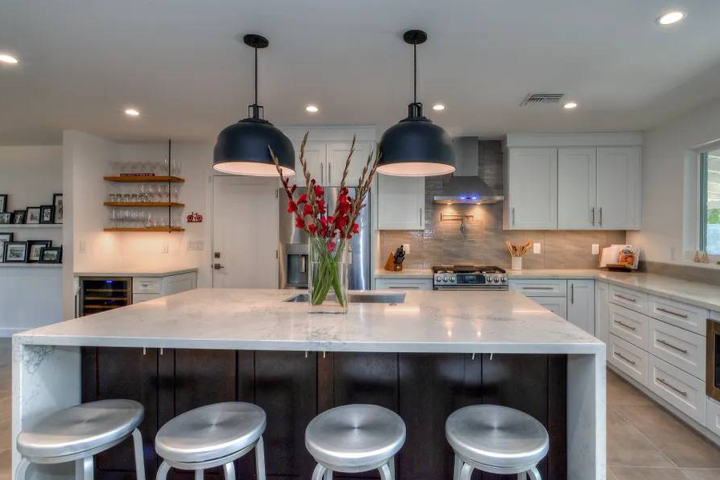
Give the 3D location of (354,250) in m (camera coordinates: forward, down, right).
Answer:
(3.97, 0.11, -0.03)

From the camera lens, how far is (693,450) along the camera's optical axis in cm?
211

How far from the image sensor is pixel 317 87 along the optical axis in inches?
116

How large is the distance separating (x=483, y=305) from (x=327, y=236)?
3.07 ft

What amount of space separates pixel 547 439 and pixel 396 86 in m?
2.42

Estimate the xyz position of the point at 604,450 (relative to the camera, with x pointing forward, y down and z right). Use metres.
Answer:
(1.28, 0.76, 0.89)

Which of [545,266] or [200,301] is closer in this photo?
[200,301]

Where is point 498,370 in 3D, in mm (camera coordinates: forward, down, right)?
(1674, 592, 637)

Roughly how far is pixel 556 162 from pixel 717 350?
241 cm

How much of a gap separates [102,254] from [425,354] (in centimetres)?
449

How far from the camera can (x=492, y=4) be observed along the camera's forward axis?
178cm

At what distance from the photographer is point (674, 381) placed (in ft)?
7.91

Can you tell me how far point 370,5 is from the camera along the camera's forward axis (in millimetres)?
1859

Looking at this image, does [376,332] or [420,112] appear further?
[420,112]

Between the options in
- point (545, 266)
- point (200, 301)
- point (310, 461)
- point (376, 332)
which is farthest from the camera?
point (545, 266)

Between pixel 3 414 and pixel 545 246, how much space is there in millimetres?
5026

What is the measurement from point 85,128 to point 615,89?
503 centimetres

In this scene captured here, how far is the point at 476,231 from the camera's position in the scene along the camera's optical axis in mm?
4382

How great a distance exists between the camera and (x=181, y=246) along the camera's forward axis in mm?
5029

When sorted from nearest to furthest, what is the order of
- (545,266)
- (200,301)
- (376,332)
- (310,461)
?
1. (376,332)
2. (310,461)
3. (200,301)
4. (545,266)

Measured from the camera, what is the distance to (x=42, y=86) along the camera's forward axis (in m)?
3.17

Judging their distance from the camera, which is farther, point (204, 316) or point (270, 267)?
point (270, 267)

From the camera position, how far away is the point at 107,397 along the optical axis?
6.50 feet
